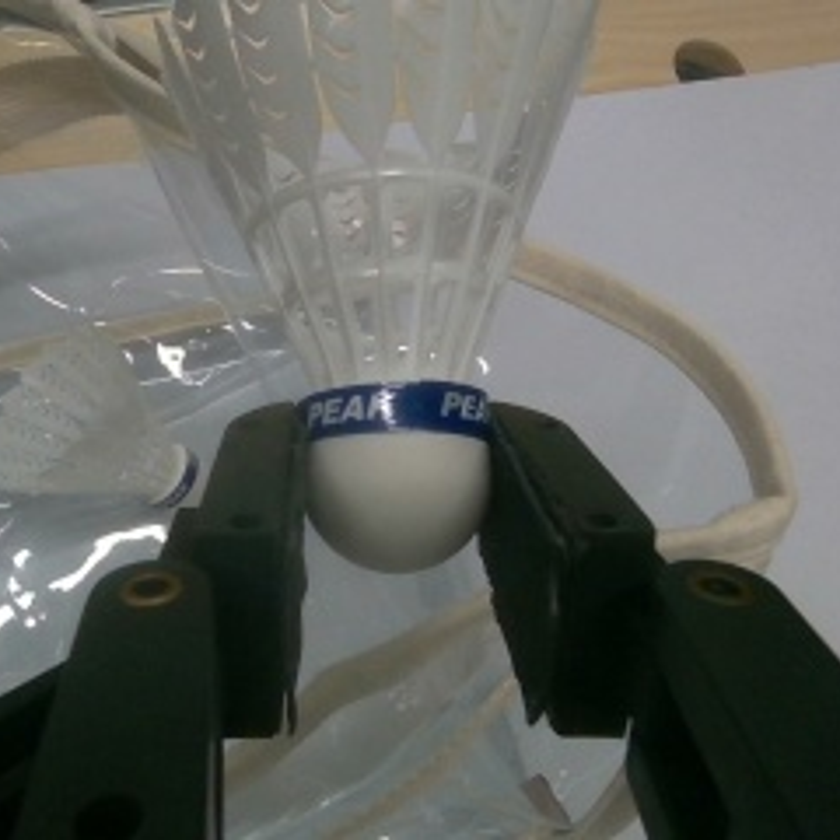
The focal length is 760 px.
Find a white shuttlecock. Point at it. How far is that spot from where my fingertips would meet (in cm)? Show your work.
Where the fingertips would meet: at (384, 471), depth ≈ 11.4 cm
White shuttlecock: at (78, 442), depth ≈ 24.7 cm
Ahead = object depth − fingertip depth = 24.7 − 11.4 = 13.3 cm
Right of the fingertips ≈ -8.8 cm
Down from the fingertips ≈ 0.0 cm
Straight-line distance = √(ahead² + right² + down²) = √(13.3² + (-8.8)² + 0.0²) = 15.9 cm
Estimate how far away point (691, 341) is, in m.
0.176
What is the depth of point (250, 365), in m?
0.333
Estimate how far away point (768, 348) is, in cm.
38.7
